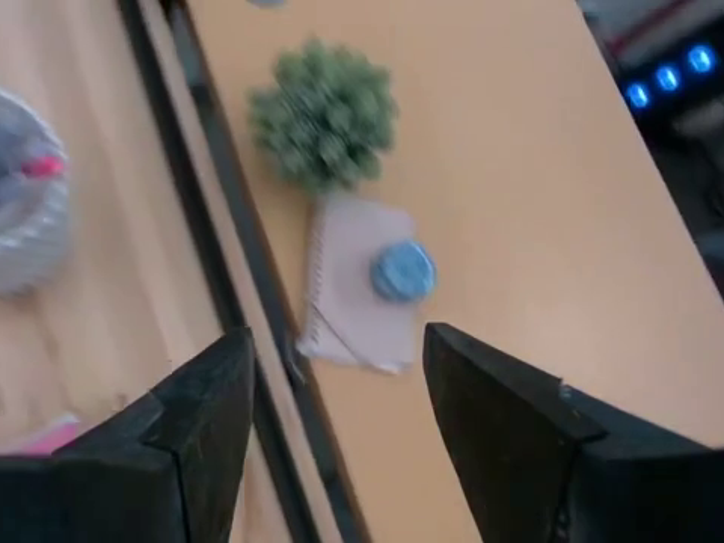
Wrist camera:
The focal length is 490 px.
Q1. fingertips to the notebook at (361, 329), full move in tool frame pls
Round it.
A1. The gripper should go 2 in to the right, 7 in down and 14 in forward.

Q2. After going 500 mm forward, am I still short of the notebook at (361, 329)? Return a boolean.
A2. false

